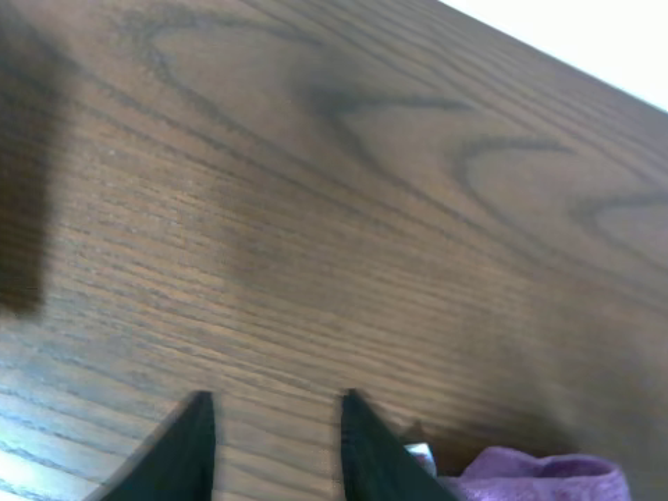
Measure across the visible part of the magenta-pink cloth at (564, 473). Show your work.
Physical span ~ 8.4 cm
Edge pixels: (464, 473), (622, 473)
Span in pixels = 622 - 464 = 158 px
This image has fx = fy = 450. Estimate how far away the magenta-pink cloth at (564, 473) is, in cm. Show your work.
Depth = focal length * physical span / span in pixels = 450 * 8.4 / 158 = 23.9 cm
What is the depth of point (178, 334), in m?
0.227
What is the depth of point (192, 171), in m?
0.238
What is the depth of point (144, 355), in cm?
22.2
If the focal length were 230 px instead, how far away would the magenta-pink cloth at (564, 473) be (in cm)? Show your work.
Depth = focal length * physical span / span in pixels = 230 * 8.4 / 158 = 12.2 cm
